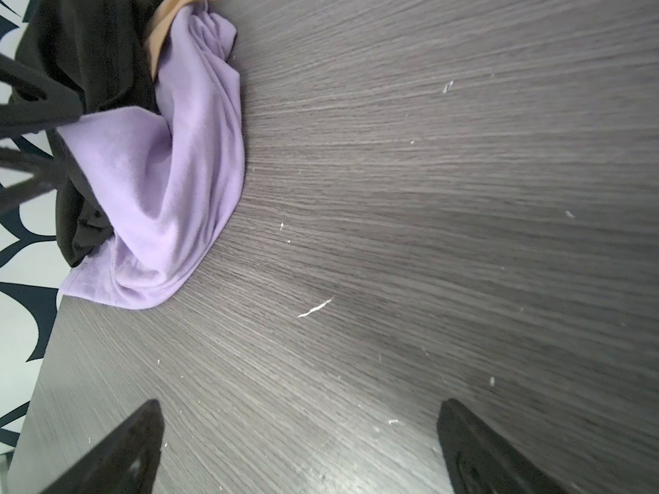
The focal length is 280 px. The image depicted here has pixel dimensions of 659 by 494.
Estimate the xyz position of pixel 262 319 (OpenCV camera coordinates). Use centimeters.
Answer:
(-4.2, 4.2, 17.3)

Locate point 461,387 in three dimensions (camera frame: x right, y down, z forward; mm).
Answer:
(50, 51, 113)

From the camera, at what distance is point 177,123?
198 millimetres

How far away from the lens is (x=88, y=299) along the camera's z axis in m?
0.305

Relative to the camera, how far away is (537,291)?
0.108m

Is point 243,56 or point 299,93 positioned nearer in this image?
point 299,93

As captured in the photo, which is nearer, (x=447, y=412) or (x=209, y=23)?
(x=447, y=412)

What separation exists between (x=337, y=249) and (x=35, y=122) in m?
0.164

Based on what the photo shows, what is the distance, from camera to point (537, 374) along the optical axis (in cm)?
10.3

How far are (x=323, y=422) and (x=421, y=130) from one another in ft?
0.471

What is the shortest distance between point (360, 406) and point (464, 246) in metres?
0.081

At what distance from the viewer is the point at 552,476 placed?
0.313ft

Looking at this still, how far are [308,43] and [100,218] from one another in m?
0.265

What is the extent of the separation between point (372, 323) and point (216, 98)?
0.187 m

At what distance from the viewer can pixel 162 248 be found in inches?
7.74

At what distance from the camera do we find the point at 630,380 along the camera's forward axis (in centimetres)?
9.2

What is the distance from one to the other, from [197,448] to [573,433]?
0.199 meters

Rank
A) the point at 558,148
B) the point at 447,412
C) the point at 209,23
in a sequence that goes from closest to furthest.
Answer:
the point at 447,412
the point at 558,148
the point at 209,23

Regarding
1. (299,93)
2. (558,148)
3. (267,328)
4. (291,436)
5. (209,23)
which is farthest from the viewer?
(209,23)

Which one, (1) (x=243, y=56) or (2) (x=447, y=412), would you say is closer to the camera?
(2) (x=447, y=412)

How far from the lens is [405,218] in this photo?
0.139 m

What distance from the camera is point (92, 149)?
17.0cm

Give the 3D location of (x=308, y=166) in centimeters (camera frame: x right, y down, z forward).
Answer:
(-1.4, -4.7, 17.9)
